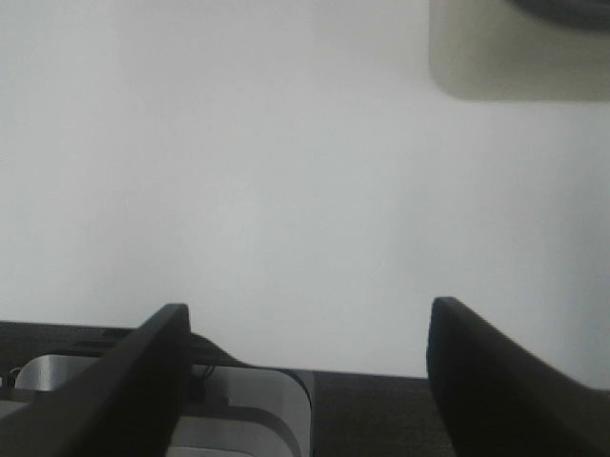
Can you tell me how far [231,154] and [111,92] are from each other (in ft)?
0.374

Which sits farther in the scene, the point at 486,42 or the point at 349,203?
the point at 349,203

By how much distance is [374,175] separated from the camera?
0.373 metres

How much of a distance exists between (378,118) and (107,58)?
0.229m

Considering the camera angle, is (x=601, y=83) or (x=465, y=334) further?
(x=601, y=83)

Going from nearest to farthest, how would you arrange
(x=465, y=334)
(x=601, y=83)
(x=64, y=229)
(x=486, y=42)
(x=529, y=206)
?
(x=465, y=334) < (x=486, y=42) < (x=601, y=83) < (x=529, y=206) < (x=64, y=229)

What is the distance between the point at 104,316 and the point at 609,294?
0.390 m

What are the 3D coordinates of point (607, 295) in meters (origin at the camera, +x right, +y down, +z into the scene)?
(0.222, 0.061, 0.353)

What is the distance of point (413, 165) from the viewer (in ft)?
1.215

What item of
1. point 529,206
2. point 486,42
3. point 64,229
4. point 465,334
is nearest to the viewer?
point 465,334

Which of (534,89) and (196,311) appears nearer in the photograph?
(534,89)

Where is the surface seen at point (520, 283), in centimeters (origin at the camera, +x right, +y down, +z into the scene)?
(16.1, 5.3, 36.0)

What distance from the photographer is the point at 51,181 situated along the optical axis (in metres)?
0.401

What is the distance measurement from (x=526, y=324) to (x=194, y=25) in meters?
0.349

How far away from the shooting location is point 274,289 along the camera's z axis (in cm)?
37.9

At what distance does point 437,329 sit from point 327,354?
0.274m

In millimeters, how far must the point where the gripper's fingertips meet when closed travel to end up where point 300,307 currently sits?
260

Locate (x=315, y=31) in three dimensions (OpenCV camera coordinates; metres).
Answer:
(0.008, -0.144, 0.381)

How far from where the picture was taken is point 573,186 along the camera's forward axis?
0.357m

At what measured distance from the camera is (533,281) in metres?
0.359

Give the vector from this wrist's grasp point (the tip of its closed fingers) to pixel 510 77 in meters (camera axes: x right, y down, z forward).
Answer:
(0.124, -0.113, 0.170)

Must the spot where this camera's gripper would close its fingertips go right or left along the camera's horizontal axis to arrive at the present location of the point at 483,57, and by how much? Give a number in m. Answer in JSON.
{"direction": "right", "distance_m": 0.094}

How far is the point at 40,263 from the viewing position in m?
0.400

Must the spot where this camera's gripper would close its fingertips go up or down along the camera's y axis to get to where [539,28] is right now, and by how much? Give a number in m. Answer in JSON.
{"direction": "up", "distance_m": 0.104}

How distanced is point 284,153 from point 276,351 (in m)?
0.158

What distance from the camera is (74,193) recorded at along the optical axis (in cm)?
39.8

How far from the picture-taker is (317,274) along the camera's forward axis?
376mm
